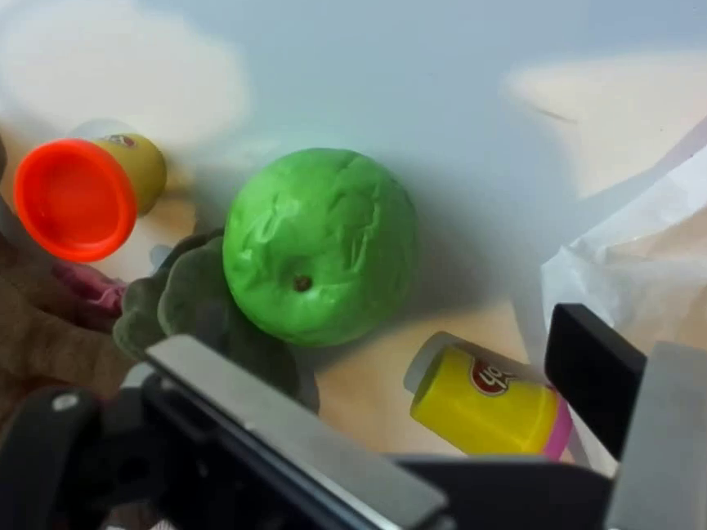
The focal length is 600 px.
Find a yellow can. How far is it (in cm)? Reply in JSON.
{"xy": [479, 407], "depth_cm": 25.5}
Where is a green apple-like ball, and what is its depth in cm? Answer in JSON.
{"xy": [319, 245], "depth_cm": 21.1}
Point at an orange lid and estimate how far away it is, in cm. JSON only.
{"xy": [76, 199], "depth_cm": 24.9}
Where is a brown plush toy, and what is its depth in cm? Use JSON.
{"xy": [21, 342], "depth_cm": 26.4}
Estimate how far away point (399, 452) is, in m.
0.326
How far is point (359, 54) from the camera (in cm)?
25.1
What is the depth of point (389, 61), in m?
0.249
